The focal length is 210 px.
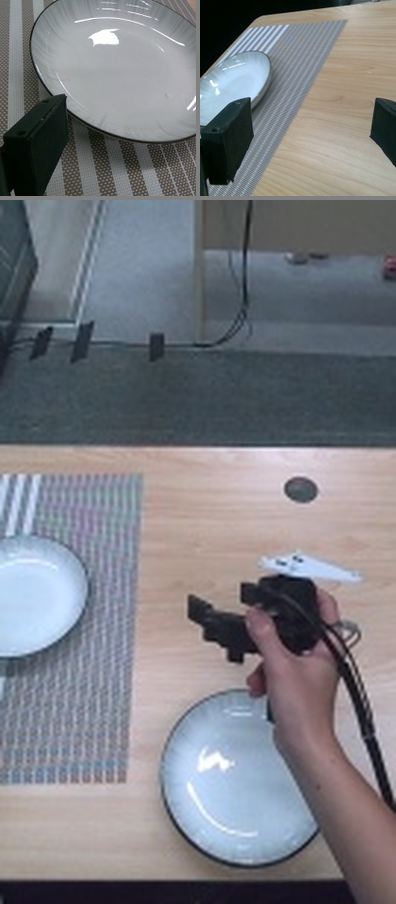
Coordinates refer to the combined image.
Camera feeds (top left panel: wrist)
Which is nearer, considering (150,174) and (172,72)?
(150,174)

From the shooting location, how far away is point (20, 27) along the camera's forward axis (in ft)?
0.694

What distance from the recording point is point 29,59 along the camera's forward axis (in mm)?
192

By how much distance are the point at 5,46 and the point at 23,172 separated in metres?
0.156

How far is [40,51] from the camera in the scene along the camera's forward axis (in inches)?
6.66

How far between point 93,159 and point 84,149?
0.010 meters

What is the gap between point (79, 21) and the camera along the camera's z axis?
213 millimetres

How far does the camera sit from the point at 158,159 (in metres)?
0.160

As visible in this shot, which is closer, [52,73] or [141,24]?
[52,73]

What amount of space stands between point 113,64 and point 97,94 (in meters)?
0.041

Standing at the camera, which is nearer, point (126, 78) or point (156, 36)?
point (126, 78)

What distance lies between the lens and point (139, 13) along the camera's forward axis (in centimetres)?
23.1

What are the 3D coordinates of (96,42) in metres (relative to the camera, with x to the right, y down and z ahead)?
(-0.001, -0.059, 0.215)

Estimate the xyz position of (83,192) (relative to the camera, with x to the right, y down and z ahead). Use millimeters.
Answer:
(-9, 63, 140)

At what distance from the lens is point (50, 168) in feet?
0.263

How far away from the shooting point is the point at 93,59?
20.5 cm

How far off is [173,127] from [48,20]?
14.2cm
